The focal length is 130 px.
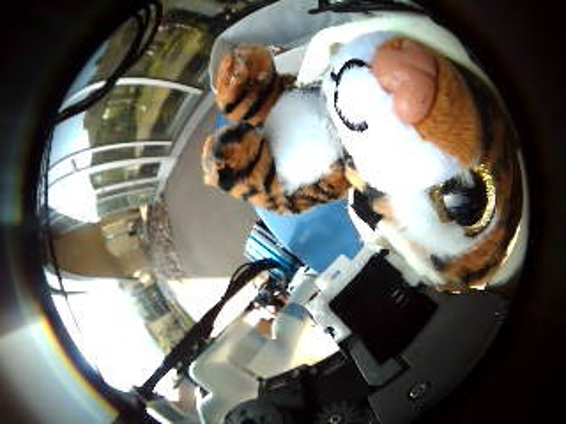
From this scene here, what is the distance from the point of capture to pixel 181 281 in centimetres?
378.7

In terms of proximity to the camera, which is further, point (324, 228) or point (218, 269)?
point (218, 269)

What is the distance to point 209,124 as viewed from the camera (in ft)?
4.856

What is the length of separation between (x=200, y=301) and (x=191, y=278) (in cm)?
88.5

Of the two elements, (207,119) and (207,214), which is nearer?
(207,119)

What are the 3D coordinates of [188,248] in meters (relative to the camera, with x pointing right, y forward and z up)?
(-2.196, 2.695, -0.924)

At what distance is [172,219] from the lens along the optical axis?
291.5 cm

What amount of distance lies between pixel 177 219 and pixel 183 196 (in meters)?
0.836

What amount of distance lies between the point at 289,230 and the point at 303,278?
204 millimetres

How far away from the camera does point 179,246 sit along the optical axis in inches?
120.82

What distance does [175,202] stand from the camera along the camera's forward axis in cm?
251.7

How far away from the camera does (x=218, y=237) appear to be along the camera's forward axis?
187.1 cm

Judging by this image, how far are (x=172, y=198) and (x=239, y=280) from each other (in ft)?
11.388

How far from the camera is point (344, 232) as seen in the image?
0.299m

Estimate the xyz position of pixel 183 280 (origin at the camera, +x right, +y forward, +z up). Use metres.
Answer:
(-3.489, 3.704, -2.519)

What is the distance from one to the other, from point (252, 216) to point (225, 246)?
2.567 ft

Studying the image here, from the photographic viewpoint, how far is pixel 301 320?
0.888 feet

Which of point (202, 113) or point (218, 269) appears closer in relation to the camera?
point (202, 113)

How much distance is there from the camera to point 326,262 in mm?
341

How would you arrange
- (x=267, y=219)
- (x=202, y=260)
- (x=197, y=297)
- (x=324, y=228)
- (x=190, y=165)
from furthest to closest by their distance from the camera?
(x=197, y=297)
(x=202, y=260)
(x=190, y=165)
(x=267, y=219)
(x=324, y=228)

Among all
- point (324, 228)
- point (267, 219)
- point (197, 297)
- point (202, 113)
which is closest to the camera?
point (324, 228)

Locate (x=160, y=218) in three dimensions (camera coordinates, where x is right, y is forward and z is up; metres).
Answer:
(-3.802, 3.268, -0.286)

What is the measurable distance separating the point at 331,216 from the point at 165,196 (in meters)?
4.211
